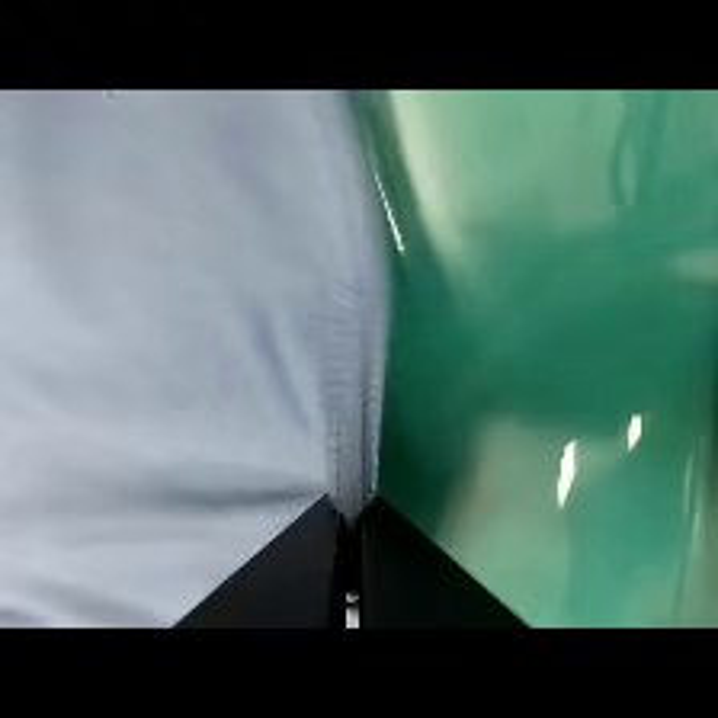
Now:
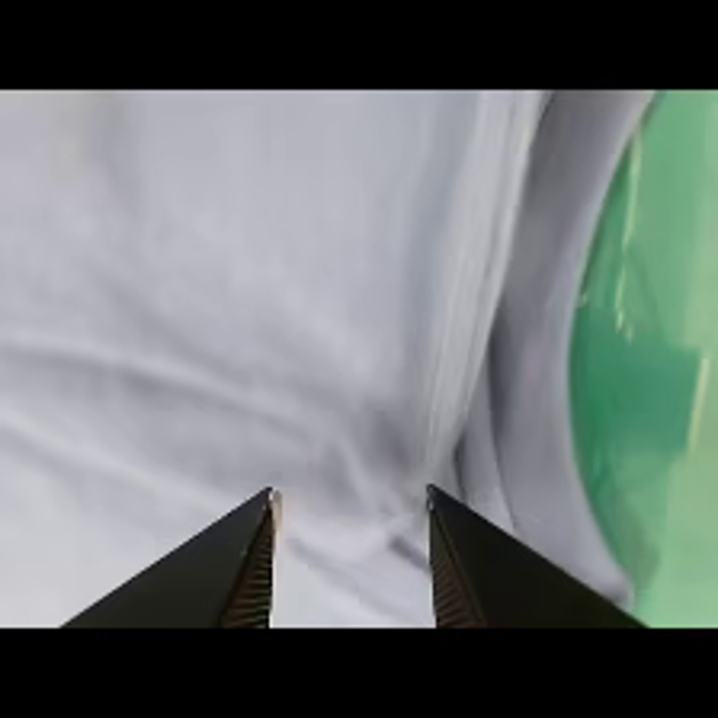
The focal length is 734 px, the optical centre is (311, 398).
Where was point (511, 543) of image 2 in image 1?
on the gripper
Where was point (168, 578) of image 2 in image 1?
on the gripper
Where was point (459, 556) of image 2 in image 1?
on the gripper
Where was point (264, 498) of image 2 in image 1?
on the gripper
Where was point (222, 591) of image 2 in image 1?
on the gripper
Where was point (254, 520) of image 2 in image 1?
on the gripper
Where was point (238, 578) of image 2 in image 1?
on the gripper
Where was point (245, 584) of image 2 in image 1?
on the gripper
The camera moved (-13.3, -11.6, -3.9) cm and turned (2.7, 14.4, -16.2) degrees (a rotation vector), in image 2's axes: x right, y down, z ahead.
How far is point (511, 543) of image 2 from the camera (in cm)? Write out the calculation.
Same point in image 1: it moves with the camera, so can't triangulate
Depth ≈ 13.5 cm
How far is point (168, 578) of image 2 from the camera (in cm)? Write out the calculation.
Same point in image 1: it moves with the camera, so can't triangulate
Depth ≈ 11.8 cm
